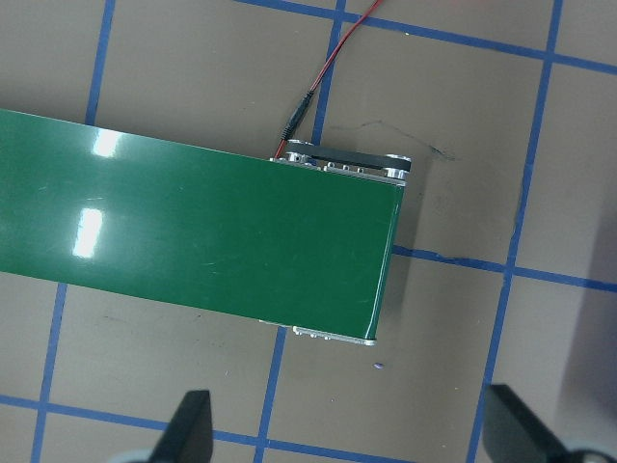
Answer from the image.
Range to pixel (336, 411)? Roughly is fine. Spell it out.
fifty centimetres
Need to know the nearer one: pixel (477, 338) or pixel (259, 237).
pixel (259, 237)
Range to pixel (431, 182)? Roughly is fine. Spell it out.
fifty centimetres
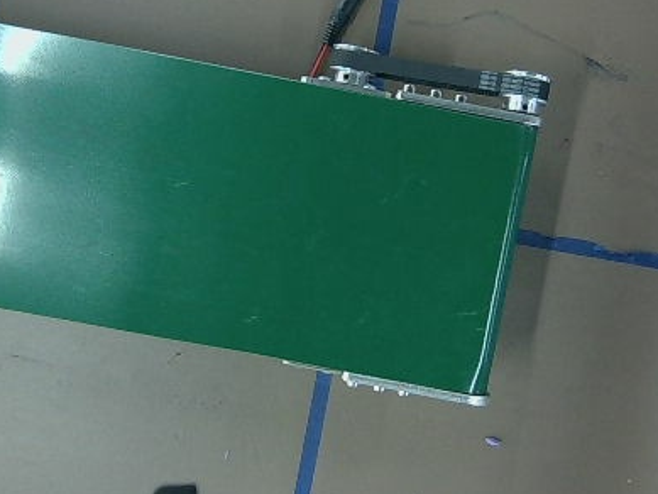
Range to pixel (531, 352)? Roughly is fine. Spell it out.
fifty centimetres
Need to know the nearer one: pixel (332, 295) or pixel (611, 381).
pixel (332, 295)
Range to pixel (241, 22)? Roughly is fine. Spell it out.
forty-eight centimetres
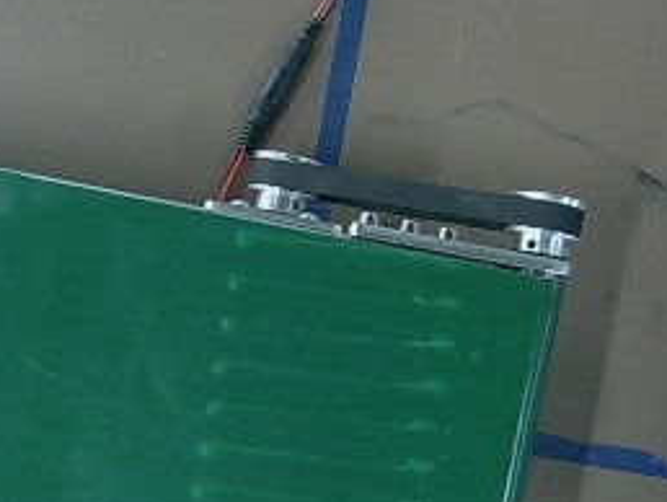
Range to pixel (396, 218)? Roughly is fine. Spell it out.
forty-five centimetres
Need to know the nearer one: pixel (484, 78) or pixel (314, 296).
pixel (314, 296)
Range to pixel (208, 373)? Roughly is fine. Spell it out.
forty-two centimetres
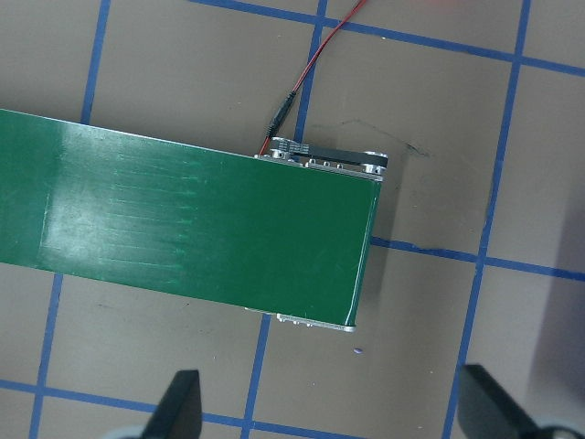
Range to pixel (398, 367)? Roughly is fine. Spell it out.
fifty-one centimetres
Need to know the nearer one: pixel (176, 317) or pixel (324, 216).
pixel (324, 216)
Range to pixel (472, 132)? Roughly is fine. Spell it out.
fifty centimetres
